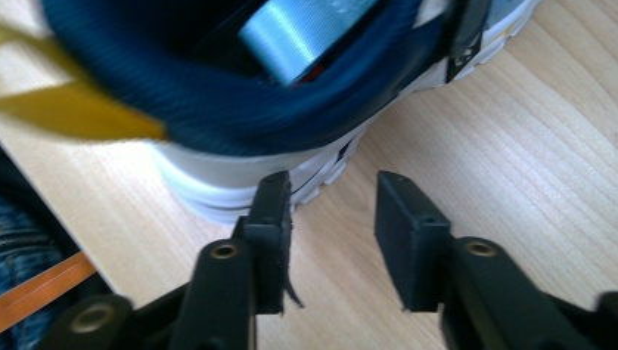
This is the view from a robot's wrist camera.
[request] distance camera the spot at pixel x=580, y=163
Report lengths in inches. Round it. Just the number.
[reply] 6
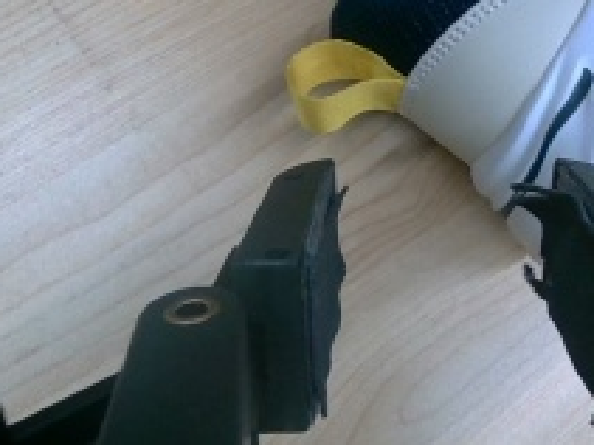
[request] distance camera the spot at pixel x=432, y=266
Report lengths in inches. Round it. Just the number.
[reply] 8
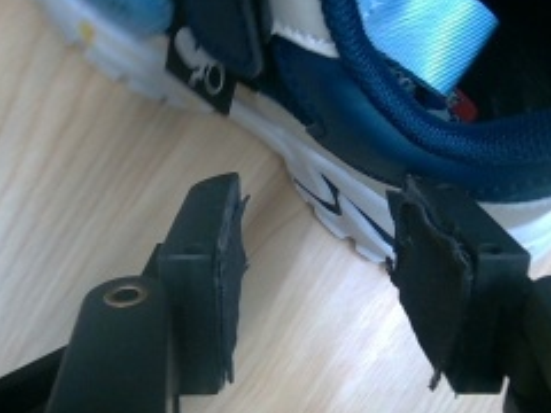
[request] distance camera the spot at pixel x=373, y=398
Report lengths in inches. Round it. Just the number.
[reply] 6
